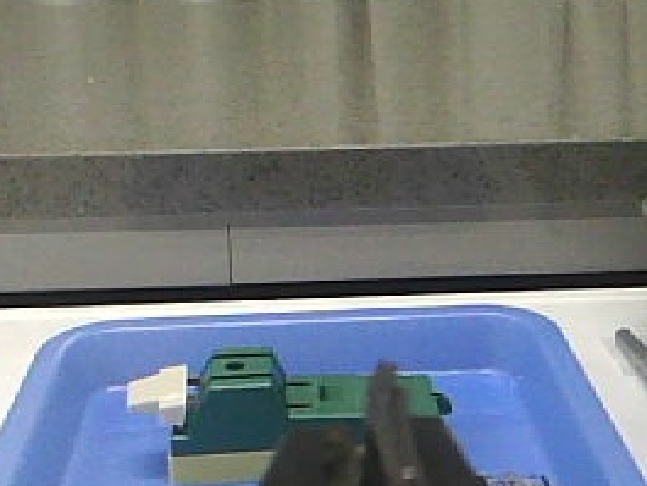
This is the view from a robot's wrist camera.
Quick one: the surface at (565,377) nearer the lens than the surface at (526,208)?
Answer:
yes
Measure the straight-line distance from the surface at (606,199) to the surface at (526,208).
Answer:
4.9 cm
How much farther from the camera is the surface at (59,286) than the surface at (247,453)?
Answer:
21.6 cm
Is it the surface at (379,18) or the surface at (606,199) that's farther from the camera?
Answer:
the surface at (379,18)
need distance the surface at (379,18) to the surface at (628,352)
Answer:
56.8 cm
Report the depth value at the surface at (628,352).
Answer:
63.7 cm
